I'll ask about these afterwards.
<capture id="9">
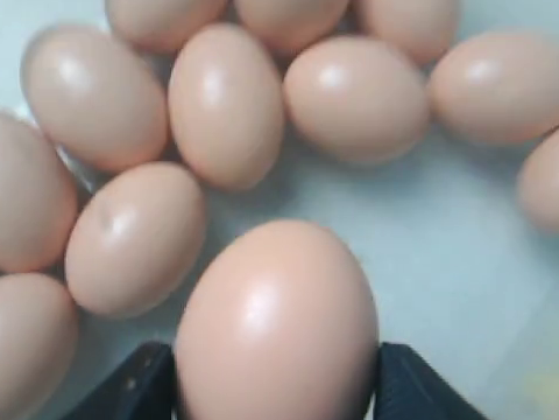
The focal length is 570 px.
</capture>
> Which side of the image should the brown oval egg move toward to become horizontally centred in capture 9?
Right.
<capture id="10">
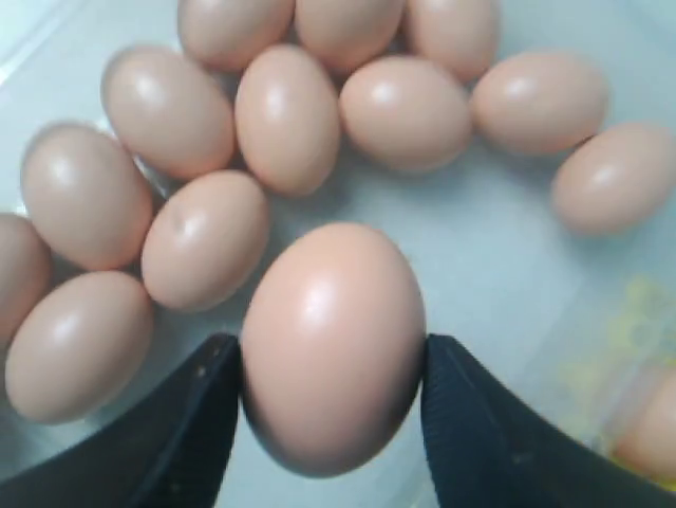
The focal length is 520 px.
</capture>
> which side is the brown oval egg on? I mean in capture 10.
Left.
